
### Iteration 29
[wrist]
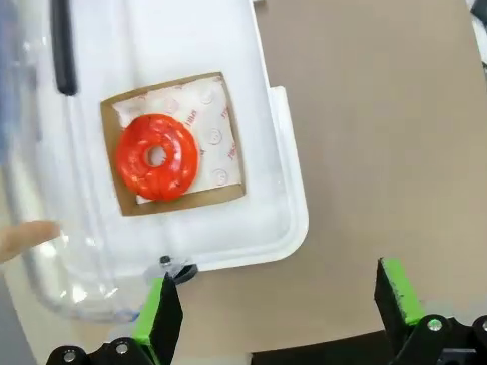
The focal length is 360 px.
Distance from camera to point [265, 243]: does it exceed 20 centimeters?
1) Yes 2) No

1) Yes


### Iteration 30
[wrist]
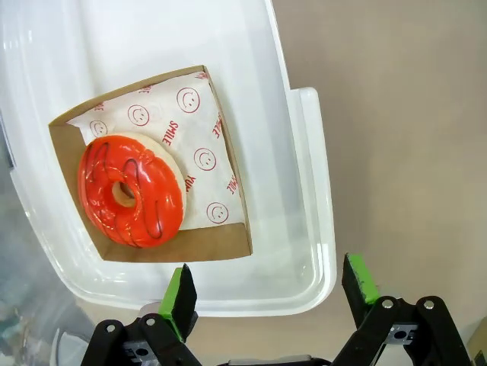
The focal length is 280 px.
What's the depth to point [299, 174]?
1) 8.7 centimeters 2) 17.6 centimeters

2) 17.6 centimeters

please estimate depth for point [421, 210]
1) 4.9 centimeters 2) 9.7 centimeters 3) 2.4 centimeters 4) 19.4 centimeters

4) 19.4 centimeters

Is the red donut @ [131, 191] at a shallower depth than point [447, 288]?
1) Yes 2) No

1) Yes

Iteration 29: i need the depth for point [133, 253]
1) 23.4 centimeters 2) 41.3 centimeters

2) 41.3 centimeters

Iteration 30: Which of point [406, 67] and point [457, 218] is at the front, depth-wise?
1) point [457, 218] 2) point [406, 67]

2) point [406, 67]

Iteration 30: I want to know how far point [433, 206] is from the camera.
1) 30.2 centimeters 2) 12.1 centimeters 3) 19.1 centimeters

3) 19.1 centimeters

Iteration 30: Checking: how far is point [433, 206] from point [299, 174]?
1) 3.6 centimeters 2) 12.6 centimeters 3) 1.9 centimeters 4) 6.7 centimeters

2) 12.6 centimeters

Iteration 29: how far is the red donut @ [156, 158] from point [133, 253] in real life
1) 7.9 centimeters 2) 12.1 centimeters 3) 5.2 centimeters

2) 12.1 centimeters

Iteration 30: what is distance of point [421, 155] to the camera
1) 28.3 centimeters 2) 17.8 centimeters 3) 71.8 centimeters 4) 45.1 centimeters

2) 17.8 centimeters

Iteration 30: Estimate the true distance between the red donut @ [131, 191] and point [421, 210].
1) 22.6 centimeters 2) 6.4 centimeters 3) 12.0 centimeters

1) 22.6 centimeters

